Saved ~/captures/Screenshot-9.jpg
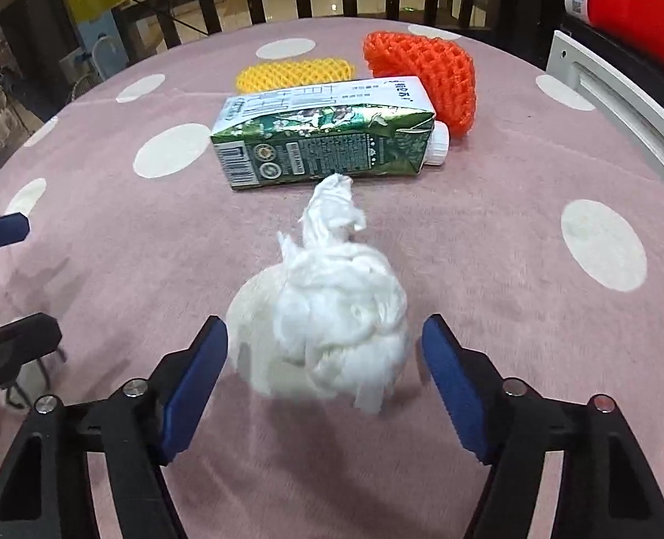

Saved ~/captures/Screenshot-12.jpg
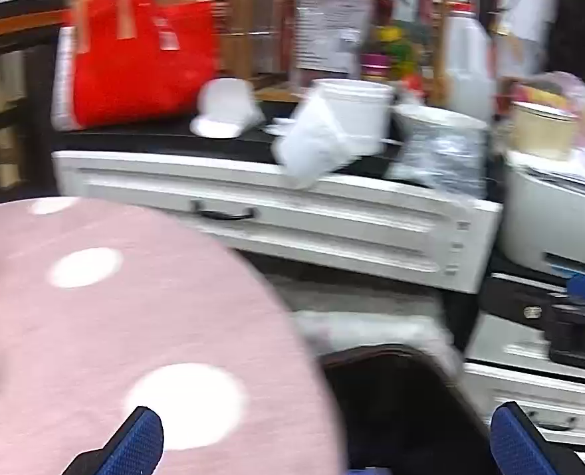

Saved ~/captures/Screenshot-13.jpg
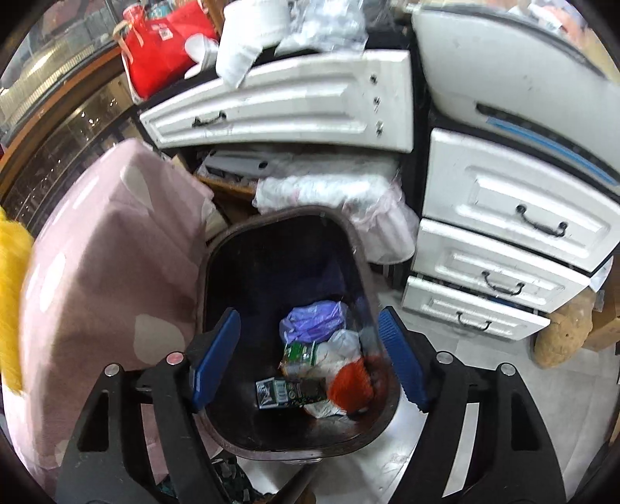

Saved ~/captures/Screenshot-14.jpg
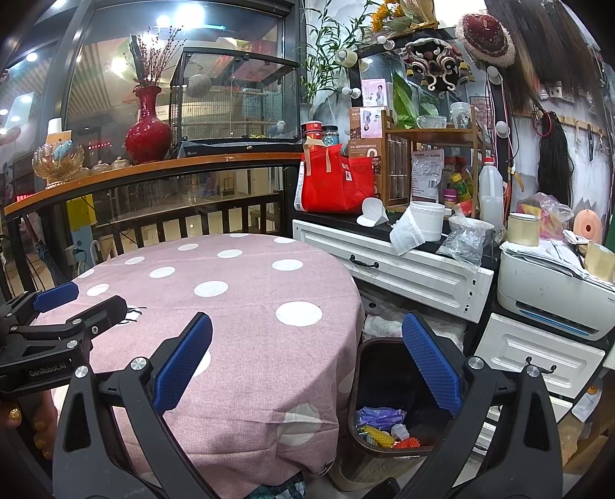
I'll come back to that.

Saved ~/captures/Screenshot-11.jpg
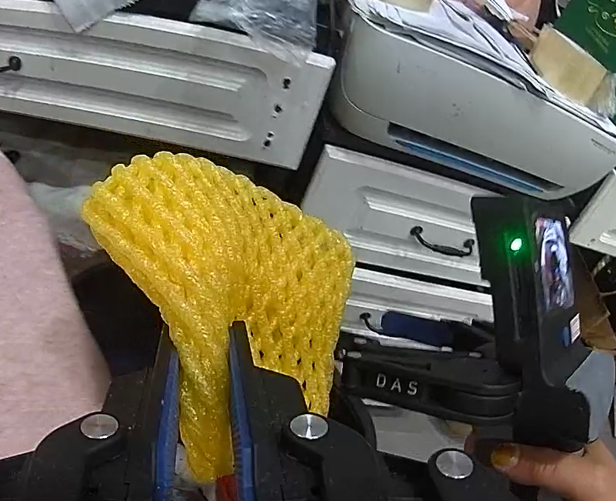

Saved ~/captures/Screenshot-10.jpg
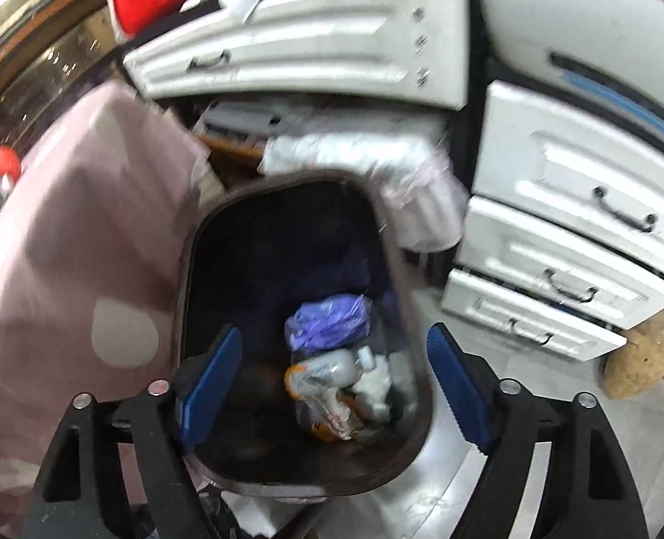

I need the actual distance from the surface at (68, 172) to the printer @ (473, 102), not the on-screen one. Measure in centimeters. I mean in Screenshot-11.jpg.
They're about 54.1 centimeters apart.
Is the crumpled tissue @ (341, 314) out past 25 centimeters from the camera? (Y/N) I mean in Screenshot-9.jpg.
N
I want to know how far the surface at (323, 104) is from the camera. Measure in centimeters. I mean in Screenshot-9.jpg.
The depth is 15.9 centimeters.
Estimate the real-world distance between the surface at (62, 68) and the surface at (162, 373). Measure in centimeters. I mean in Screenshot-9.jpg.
About 102.2 centimeters apart.
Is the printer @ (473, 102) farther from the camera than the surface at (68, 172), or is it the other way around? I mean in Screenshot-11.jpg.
That would be the surface at (68, 172).
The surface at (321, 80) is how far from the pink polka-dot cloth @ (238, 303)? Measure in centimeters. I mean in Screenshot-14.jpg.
approx 129.7 centimeters
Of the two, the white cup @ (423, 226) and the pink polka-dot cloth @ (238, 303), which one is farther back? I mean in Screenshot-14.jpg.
That would be the white cup.
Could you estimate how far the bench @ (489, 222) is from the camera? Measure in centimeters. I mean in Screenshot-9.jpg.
Roughly 17.1 centimeters from the viewpoint.
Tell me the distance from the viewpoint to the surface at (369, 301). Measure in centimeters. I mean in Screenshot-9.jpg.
11.1 centimeters.
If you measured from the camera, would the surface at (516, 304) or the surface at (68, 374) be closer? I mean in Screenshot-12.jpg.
Looks like the surface at (516, 304).
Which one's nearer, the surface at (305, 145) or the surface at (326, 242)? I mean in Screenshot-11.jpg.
The surface at (326, 242) is in front.
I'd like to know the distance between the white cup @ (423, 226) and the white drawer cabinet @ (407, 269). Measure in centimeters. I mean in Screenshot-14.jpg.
Approximately 13.0 centimeters.
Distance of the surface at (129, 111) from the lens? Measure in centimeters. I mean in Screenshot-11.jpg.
About 48.6 centimeters.
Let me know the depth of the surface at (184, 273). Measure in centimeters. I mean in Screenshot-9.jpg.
It's about 17.0 centimeters away.
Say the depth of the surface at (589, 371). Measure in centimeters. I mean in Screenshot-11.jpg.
The camera is 17.5 centimeters from the surface at (589, 371).
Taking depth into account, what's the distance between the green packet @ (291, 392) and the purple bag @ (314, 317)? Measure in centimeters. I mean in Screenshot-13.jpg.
That's roughly 19.5 centimeters.
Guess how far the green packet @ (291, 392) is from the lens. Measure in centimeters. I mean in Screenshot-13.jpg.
Approximately 31.2 centimeters.
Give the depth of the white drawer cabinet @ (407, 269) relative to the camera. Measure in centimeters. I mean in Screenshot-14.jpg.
62.1 centimeters from the camera.
